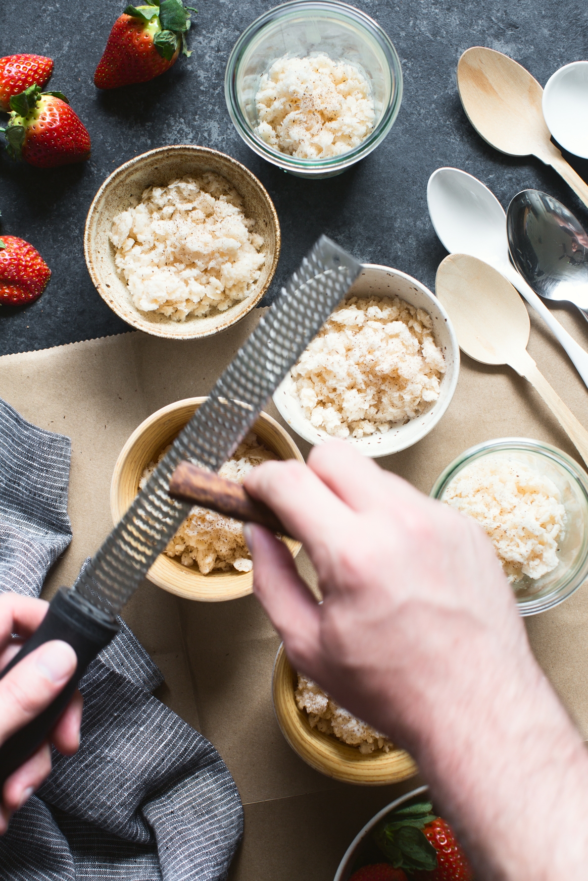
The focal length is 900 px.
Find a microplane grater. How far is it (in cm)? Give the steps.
Pixel: (221, 421)
Edge pixels: (93, 603), (342, 252)
Span in pixels = sqrt((342 - 93)**2 + (603 - 252)**2) = 430 px
True span ~ 19.9 cm
Distance from the camera = focal length * true span / span in pixels = 900 * 19.9 / 430 = 41.7 cm
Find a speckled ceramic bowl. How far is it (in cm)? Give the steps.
Pixel: (163, 175)
Edge pixels: (107, 302), (241, 165)
Span in pixels = sqrt((241 - 107)**2 + (302 - 165)**2) = 192 px
True span ~ 11.1 cm
Distance from the camera = focal length * true span / span in pixels = 900 * 11.1 / 192 = 52.0 cm
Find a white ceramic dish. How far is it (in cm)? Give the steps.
Pixel: (448, 383)
Edge pixels: (347, 441), (429, 290)
Span in pixels = sqrt((429 - 347)**2 + (441 - 290)**2) = 172 px
True span ~ 9.9 cm
Distance from the camera = focal length * true span / span in pixels = 900 * 9.9 / 172 = 51.8 cm
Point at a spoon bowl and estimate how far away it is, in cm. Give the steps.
Pixel: (501, 101)
Edge pixels: (469, 49), (533, 152)
Span in pixels = sqrt((533 - 469)**2 + (152 - 49)**2) = 121 px
True span ~ 7.6 cm
Distance from the camera = focal length * true span / span in pixels = 900 * 7.6 / 121 = 56.5 cm
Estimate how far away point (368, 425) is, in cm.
52.2
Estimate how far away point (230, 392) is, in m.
0.416
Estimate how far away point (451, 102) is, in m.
0.570
